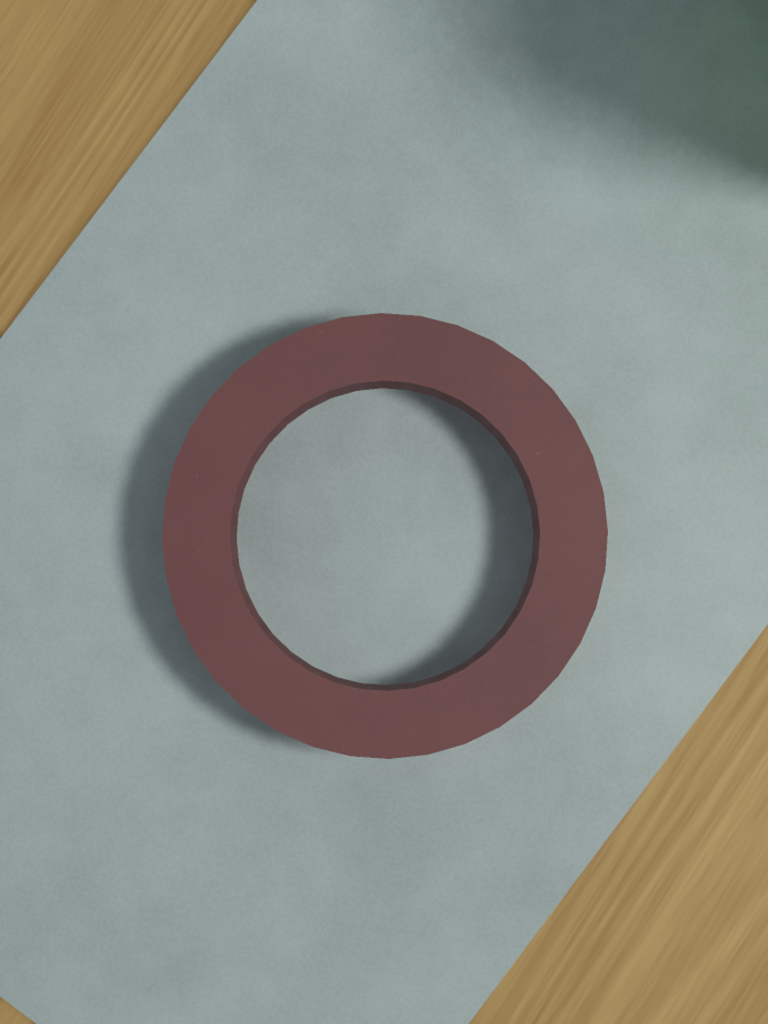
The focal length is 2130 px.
### Q: distance between the spot at x=139, y=398 and the spot at x=215, y=495?
A: 4cm
B: 2cm
A: 4cm

### Camera-to-spot at x=215, y=495 range?
A: 29cm
B: 52cm
C: 94cm
D: 168cm
B: 52cm

### Tell me the distance from the camera to the spot at x=139, y=398.
A: 106cm
B: 15cm
C: 55cm
D: 28cm
C: 55cm

### Looking at this photo, what's the depth of the spot at x=516, y=374?
A: 52cm
B: 132cm
C: 83cm
A: 52cm

